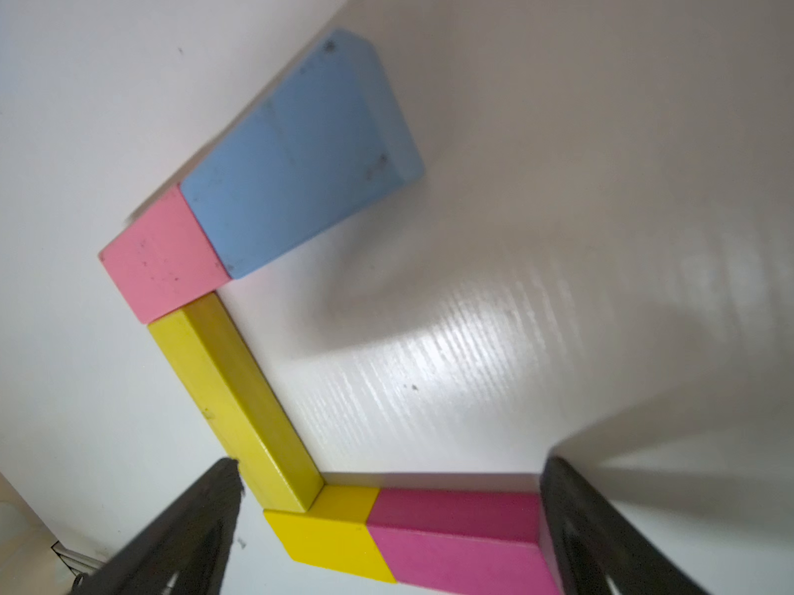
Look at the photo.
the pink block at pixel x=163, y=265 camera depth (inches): 4
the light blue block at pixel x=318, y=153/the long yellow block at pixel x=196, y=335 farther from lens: long yellow block
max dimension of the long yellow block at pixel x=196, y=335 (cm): 9
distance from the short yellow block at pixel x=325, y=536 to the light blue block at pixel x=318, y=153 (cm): 13
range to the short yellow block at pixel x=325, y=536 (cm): 13
